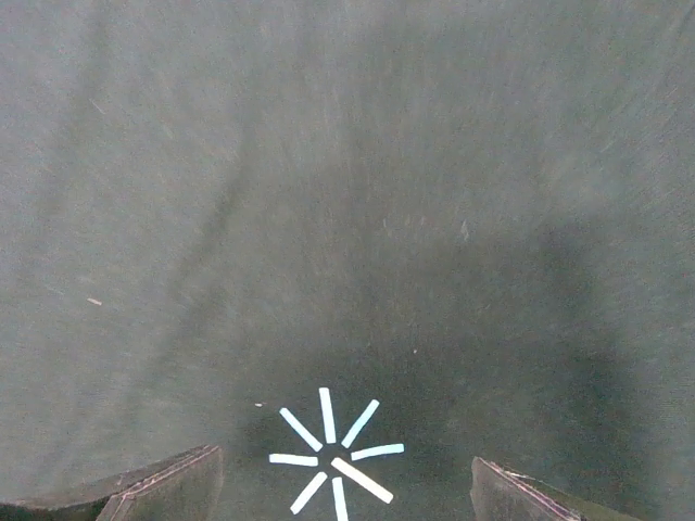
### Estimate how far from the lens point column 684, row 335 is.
Around 15.9 cm.

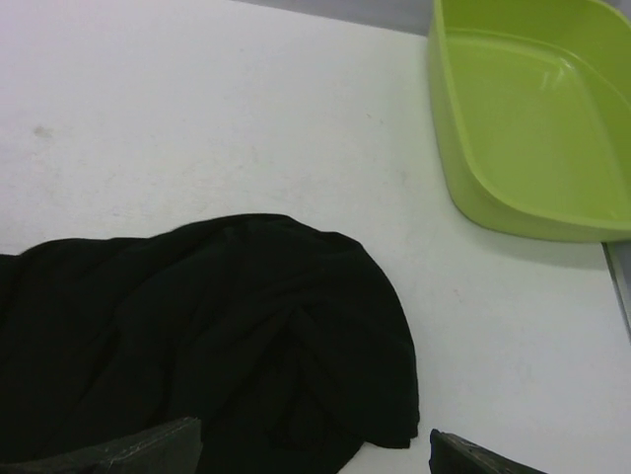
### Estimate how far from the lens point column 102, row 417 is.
Around 26.7 cm.

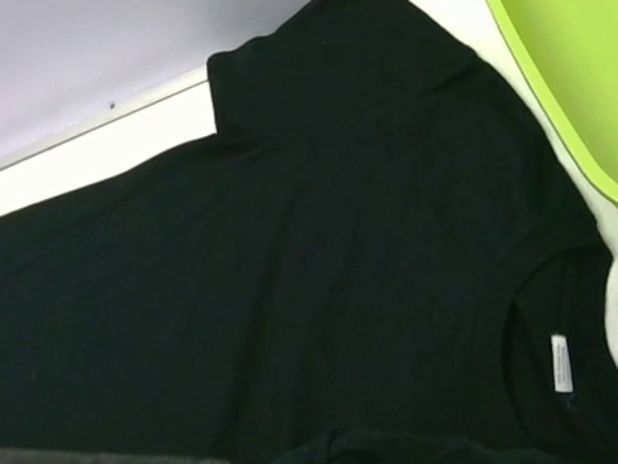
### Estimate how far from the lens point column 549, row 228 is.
Around 35.7 cm.

